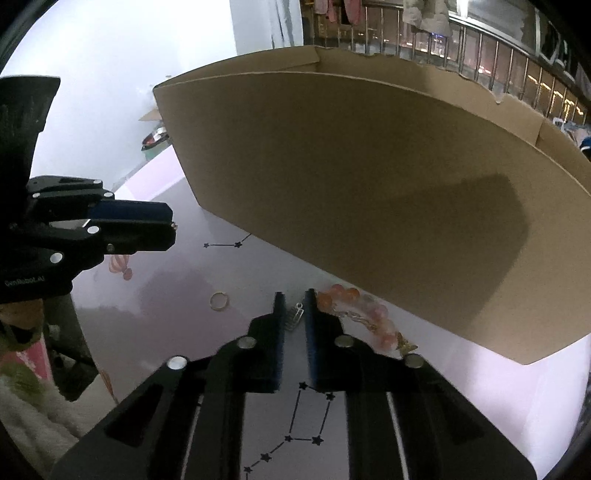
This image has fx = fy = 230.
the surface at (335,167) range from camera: 8.7 centimetres.
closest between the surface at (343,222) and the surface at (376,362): The surface at (376,362).
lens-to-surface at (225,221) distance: 19.6 centimetres.
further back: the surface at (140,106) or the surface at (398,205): The surface at (140,106).
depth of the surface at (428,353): 11.3 centimetres.
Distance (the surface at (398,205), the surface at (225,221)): 15.3 centimetres.
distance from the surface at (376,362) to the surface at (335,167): 7.5 centimetres.
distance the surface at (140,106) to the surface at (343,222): 153.8 centimetres.
